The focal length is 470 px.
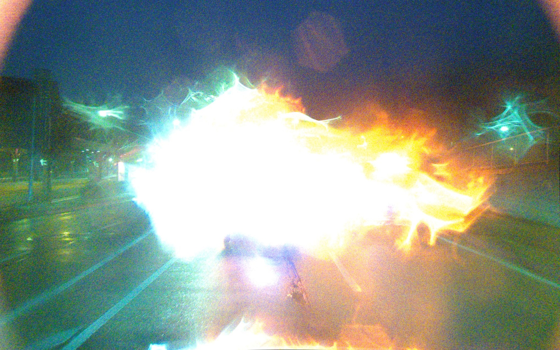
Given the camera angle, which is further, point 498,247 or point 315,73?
point 315,73

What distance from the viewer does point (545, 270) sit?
7283mm

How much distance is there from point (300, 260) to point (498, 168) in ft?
33.5

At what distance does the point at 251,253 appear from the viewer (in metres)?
9.44

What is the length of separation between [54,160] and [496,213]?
20181mm

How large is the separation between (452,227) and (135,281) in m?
8.72

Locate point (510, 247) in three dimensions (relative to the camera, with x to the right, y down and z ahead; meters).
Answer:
(4.26, 1.35, 8.87)

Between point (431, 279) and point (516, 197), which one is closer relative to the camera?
point (431, 279)

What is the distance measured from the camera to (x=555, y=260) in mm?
7450

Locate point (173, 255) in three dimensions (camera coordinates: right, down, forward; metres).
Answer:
(-1.99, 1.42, 8.42)

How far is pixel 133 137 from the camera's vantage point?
43194mm

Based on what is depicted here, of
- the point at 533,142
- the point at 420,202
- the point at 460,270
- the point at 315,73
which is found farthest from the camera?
the point at 315,73

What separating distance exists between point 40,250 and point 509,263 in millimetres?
8585

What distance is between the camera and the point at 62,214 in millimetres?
16989

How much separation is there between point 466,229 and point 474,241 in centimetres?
122

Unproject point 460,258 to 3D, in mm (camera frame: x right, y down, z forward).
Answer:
(3086, 1449, 8254)

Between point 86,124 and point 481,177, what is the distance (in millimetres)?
22050

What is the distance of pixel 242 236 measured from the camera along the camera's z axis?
9537 mm

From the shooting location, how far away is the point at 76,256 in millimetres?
8523

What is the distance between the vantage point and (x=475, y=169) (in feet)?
65.7

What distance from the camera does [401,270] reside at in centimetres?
747

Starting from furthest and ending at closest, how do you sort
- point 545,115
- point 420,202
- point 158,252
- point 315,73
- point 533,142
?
point 315,73 → point 545,115 → point 533,142 → point 420,202 → point 158,252

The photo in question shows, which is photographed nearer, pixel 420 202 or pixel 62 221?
pixel 420 202
